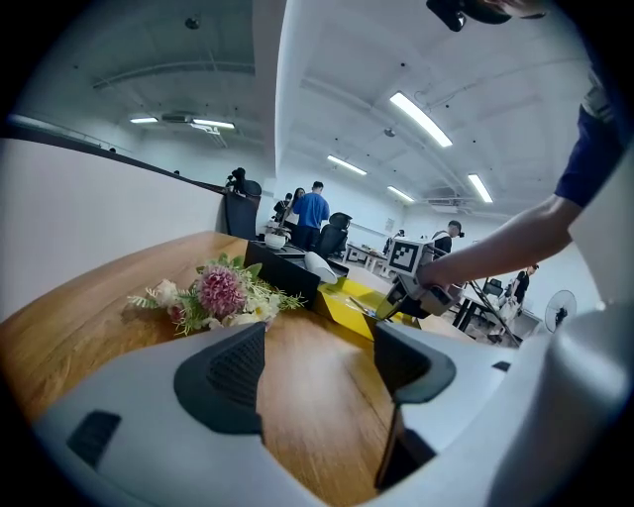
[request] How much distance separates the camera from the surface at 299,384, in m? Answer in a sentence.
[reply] As far as I can tell, the surface at 299,384 is 0.14 m from the camera.
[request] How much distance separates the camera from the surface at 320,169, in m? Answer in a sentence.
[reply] As far as I can tell, the surface at 320,169 is 4.70 m from the camera.
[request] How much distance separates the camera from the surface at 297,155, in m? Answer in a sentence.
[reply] As far as I can tell, the surface at 297,155 is 4.45 m from the camera.
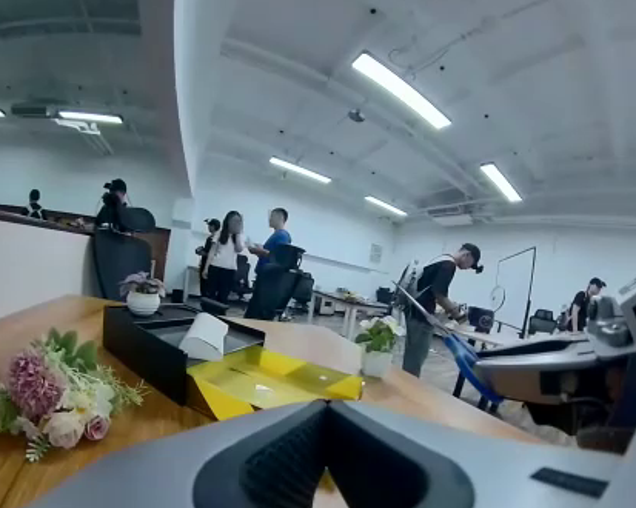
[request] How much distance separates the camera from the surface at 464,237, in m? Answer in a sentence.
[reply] As far as I can tell, the surface at 464,237 is 5.01 m from the camera.
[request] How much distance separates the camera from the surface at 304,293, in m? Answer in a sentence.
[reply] As far as I can tell, the surface at 304,293 is 5.12 m from the camera.
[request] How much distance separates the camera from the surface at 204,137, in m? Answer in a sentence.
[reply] As far as I can tell, the surface at 204,137 is 3.76 m from the camera.
